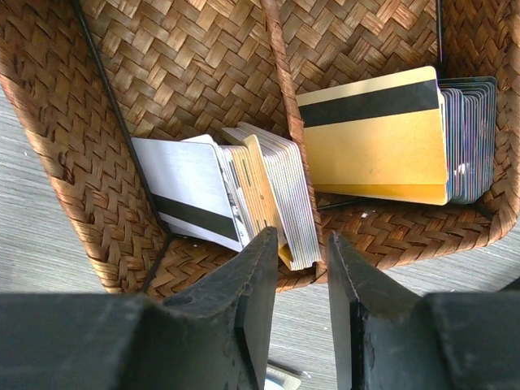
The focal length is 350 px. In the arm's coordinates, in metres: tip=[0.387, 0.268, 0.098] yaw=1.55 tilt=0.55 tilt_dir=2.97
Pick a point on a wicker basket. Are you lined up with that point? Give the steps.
Wicker basket: at (204, 72)
Going straight down, the gripper lands at: (301, 235)
Gap right in the image ≈ -0.048 m
Gap up in the image ≈ 0.065 m
Image right, in the arm's axes = (cos(yaw), sin(yaw)) = (cos(1.55), sin(1.55)) = (0.021, 1.000)
Image up, in the arm's axes = (-sin(yaw), cos(yaw)) = (-1.000, 0.021)
Move = gap right × image right + gap up × image up = -0.048 × (0.021, 1.000) + 0.065 × (-1.000, 0.021) = (-0.066, -0.047) m
Target = tip + move = (0.387, 0.268) + (-0.066, -0.047) = (0.321, 0.221) m
Length of the move = √((-0.066)² + (-0.047)²) = 0.081 m
Lined up (within 0.02 m)? 0.081 ≥ 0.02, so no
